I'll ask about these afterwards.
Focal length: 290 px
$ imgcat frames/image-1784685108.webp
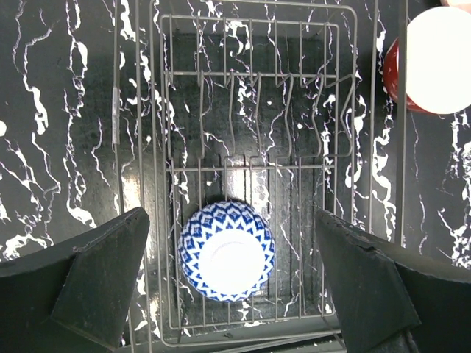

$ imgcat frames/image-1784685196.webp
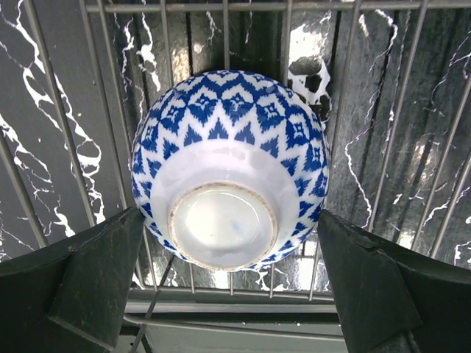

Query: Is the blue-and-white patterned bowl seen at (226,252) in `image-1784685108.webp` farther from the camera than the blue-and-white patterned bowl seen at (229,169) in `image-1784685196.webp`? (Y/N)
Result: Y
